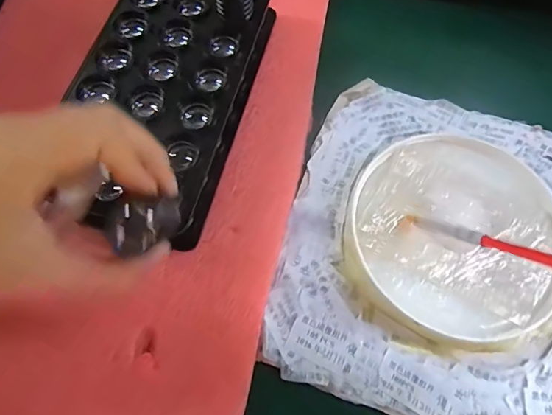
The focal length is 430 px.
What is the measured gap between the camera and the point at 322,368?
0.797ft

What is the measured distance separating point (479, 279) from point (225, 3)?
0.721 ft

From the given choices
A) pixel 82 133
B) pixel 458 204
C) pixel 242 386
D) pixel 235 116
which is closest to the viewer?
pixel 82 133

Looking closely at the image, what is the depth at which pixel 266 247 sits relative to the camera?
0.258m

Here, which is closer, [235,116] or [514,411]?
[514,411]

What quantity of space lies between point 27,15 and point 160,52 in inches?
6.22

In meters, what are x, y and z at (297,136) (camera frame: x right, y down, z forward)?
(0.014, -0.048, 0.284)

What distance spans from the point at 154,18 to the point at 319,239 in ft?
0.588

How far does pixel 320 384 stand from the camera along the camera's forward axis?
0.783ft

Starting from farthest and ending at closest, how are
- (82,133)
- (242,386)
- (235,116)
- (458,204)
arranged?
(235,116) → (458,204) → (242,386) → (82,133)

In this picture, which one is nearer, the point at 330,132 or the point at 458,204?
the point at 458,204

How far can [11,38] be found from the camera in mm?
323

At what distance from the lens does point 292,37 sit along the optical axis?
0.313 m

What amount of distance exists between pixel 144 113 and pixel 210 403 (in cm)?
16.1

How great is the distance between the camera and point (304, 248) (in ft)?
0.875

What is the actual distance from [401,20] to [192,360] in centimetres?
28.7

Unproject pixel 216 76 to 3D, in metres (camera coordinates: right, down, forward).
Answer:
(-0.037, -0.082, 0.259)

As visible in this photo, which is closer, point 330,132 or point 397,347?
point 397,347

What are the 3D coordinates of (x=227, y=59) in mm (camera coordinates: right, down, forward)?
(-31, -94, 262)

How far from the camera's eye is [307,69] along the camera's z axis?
307mm

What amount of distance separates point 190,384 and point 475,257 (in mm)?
168

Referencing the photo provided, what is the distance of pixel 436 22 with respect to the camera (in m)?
0.333

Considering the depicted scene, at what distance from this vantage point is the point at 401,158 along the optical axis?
0.273 m
